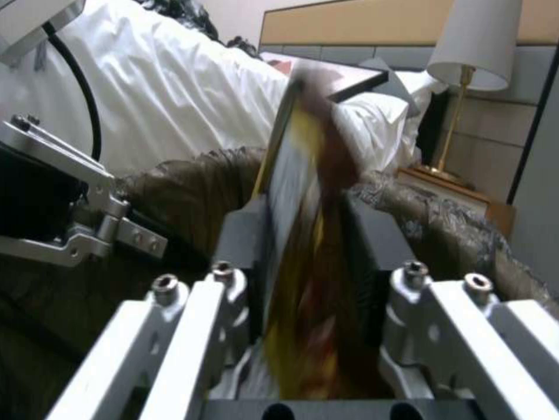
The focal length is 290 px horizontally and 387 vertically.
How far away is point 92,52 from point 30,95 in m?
0.117

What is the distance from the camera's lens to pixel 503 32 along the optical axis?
1.128 metres

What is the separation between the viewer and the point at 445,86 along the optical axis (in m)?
1.430

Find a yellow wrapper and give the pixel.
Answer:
(297, 192)

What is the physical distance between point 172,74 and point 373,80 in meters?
0.848

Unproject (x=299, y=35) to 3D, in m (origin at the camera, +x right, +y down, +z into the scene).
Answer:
(0.163, -1.101, 2.385)

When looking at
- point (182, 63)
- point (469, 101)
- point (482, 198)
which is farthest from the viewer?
point (469, 101)

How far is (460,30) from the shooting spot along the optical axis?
1.178 meters

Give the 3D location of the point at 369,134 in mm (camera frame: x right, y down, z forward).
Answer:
(335, -211, 1065)

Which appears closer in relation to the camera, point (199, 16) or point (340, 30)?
point (199, 16)

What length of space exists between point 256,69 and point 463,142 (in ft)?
3.923

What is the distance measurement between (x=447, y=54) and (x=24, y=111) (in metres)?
1.406

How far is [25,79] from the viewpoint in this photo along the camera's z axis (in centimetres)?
48.2

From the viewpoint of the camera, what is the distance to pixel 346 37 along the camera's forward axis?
2007 millimetres

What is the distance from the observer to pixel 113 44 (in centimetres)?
55.7

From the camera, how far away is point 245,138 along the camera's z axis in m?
0.761

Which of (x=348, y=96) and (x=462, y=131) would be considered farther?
(x=462, y=131)

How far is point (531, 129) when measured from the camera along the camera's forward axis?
1.228 metres
